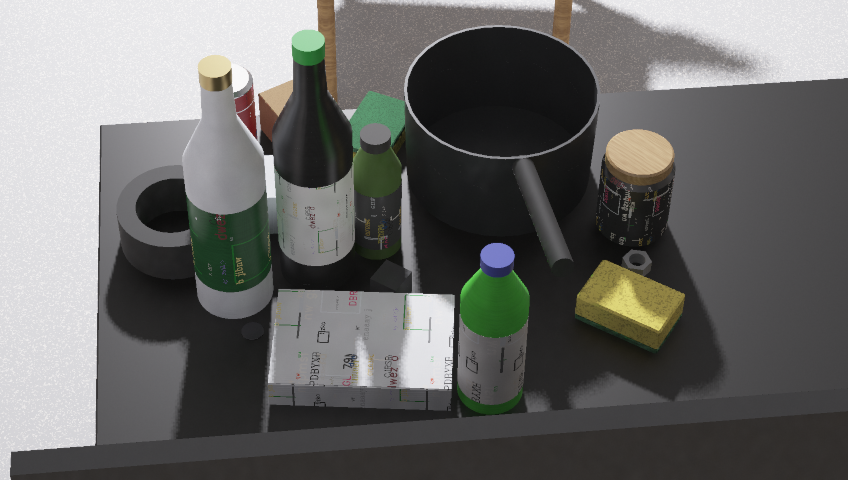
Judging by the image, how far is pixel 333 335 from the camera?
6.065 ft

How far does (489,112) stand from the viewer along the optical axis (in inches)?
82.73

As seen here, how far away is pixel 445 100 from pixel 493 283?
411mm

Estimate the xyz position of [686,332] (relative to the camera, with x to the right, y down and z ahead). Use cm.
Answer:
(25.8, 9.1, 189.8)

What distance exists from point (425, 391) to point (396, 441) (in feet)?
1.568

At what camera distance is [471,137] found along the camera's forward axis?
2.075 metres

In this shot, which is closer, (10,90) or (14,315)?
(14,315)

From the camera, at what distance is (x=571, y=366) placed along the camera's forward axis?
1.867 m

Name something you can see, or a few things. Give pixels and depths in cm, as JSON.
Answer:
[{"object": "bottle", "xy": [314, 176], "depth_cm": 180.6}, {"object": "nut", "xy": [637, 258], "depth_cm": 195.5}]

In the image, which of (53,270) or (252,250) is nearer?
(252,250)

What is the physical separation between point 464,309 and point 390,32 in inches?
69.52

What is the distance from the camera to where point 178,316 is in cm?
190.5

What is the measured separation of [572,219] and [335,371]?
0.332m

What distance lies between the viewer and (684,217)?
2.003 meters

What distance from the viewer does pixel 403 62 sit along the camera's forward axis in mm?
3396

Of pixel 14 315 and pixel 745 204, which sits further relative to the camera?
pixel 14 315

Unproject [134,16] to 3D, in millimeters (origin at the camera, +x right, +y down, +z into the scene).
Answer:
(-521, -402, 3472)

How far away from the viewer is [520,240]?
6.492 feet
